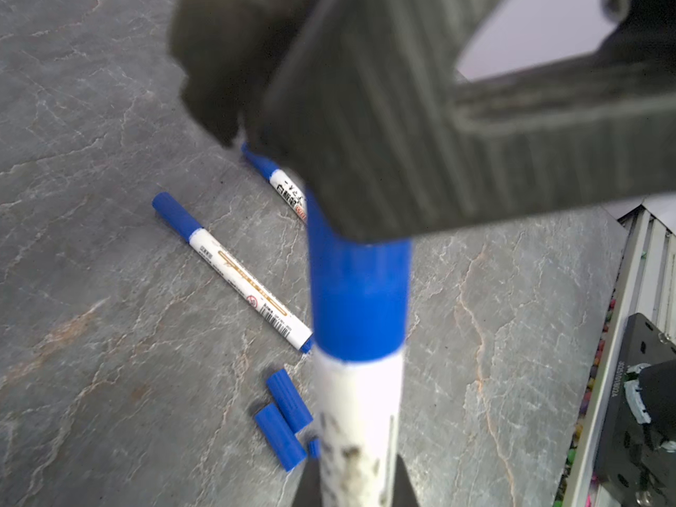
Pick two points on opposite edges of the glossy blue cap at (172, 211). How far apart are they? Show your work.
Physical span: about 3.4 cm
Endpoints: (157, 195), (193, 233)
Apparent span = sqrt((193 - 157)^2 + (233 - 195)^2) = 52 px
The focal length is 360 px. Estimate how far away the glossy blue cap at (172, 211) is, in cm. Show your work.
Depth = focal length * physical span / apparent span = 360 * 3.4 / 52 = 23.5 cm
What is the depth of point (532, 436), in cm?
27.1
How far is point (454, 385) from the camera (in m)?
0.265
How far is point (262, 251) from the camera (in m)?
0.256
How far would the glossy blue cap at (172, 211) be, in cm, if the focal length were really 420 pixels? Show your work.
Depth = focal length * physical span / apparent span = 420 * 3.4 / 52 = 27.5 cm
